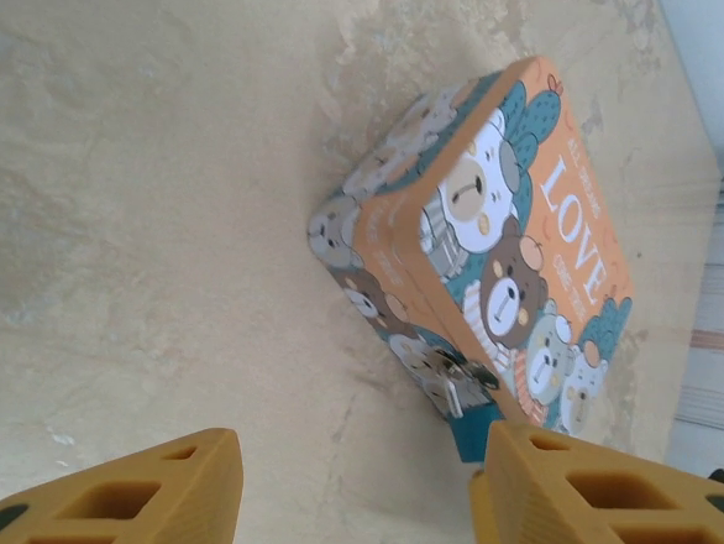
1. Would you say the box seen at (x=509, y=225) or the surface at (x=461, y=507) is farther from the camera?
the surface at (x=461, y=507)
2. Find which of the surface at (x=247, y=314) and the surface at (x=324, y=529) lies farther from the camera.
the surface at (x=324, y=529)
3. I want the one farther from the camera, the surface at (x=685, y=487) or the surface at (x=325, y=374).
the surface at (x=325, y=374)
4. Compute the depth of the surface at (x=131, y=97) in camera coordinates. Report lengths in metres.
0.174 m
5. What's the z-distance of the surface at (x=205, y=74) from the camera (metres)?
0.192 m
6. Compute the norm of the vector from the box seen at (x=509, y=225) to the surface at (x=247, y=314). Report lengths in metres.
0.118 m
7. Estimate the distance that separates the surface at (x=685, y=487) and the surface at (x=324, y=529). Report lengths in metres.
0.211 m
